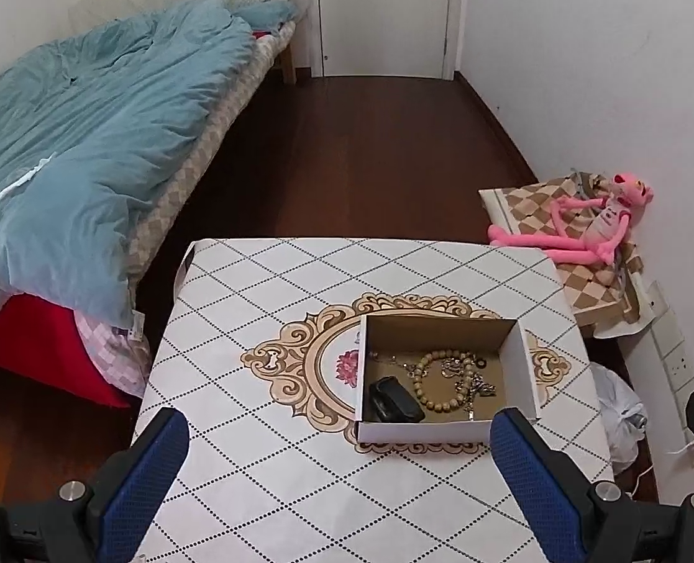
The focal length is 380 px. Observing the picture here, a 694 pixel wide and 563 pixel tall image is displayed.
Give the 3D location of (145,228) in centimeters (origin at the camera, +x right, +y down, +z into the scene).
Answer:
(-36.9, -10.2, 62.7)

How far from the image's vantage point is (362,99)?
2026 mm

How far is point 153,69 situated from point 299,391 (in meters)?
1.069

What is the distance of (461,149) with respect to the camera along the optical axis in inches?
65.19

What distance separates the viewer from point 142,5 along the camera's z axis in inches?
62.34

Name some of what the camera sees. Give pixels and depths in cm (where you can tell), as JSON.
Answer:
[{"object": "table", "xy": [273, 532], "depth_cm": 31.6}, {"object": "blue duvet", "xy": [43, 178], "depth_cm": 45.2}, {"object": "beaded bracelet", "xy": [443, 383]}]

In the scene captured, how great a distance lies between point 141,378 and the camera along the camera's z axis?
1.933 ft

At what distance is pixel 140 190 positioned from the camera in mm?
581

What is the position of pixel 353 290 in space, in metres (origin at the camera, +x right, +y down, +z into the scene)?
(0.009, 0.013, 0.520)

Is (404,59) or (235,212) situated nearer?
(235,212)

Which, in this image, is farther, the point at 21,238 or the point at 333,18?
the point at 333,18

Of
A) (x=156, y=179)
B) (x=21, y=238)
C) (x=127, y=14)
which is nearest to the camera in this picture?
(x=21, y=238)

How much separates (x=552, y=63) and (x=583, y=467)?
53.10 inches

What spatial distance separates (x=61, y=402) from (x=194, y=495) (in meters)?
0.807

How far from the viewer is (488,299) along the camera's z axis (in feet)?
1.666

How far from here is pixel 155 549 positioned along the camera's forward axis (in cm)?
29.0

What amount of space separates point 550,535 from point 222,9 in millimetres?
1852

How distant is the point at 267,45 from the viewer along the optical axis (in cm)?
140.0
